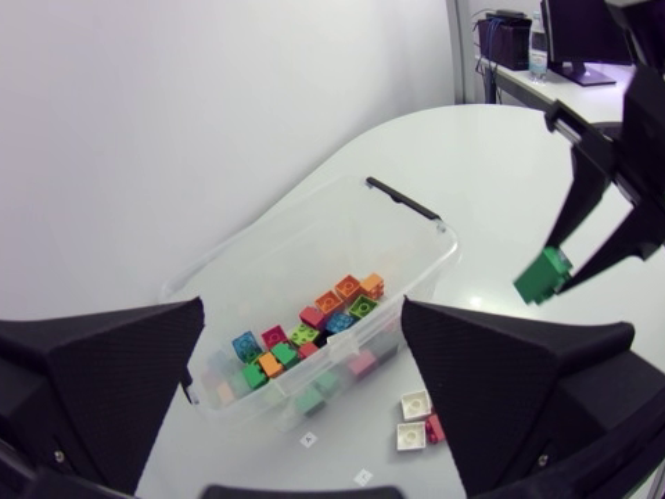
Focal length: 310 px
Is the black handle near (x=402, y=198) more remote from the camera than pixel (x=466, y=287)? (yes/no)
no
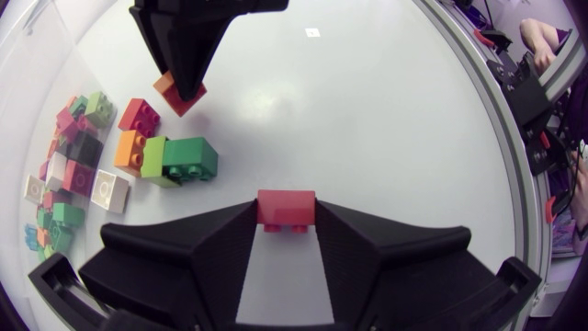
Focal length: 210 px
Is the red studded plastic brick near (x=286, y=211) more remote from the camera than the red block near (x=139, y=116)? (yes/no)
no
